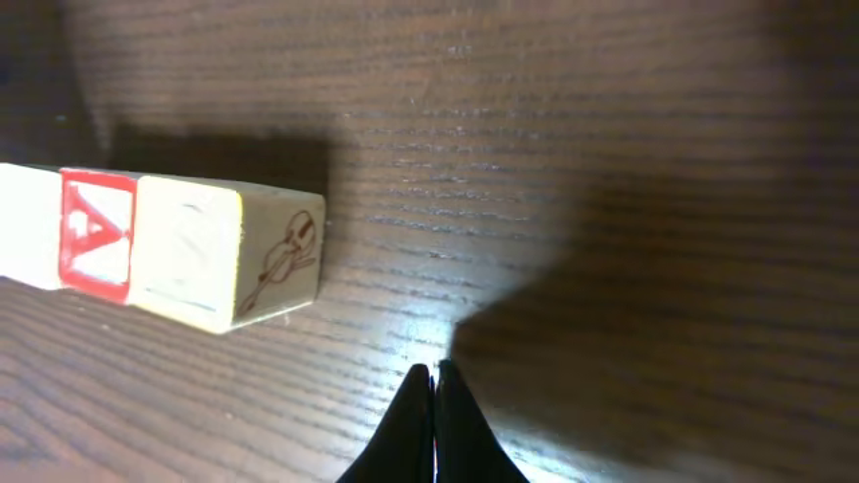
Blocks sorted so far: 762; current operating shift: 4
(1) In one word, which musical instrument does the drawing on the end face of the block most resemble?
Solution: Violin
(2) To aim at the pale yellow block located at column 201, row 262, where should the TCP go, across and up or down (centimetres)? A rough figure will do. Spell it out.
Solution: Left five centimetres / up three centimetres.
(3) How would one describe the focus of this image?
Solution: Somewhat soft and blurry
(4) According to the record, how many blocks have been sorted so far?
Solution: 762 blocks
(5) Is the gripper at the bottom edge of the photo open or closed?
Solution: The gripper appears to be closed, with its dark fingertips together.
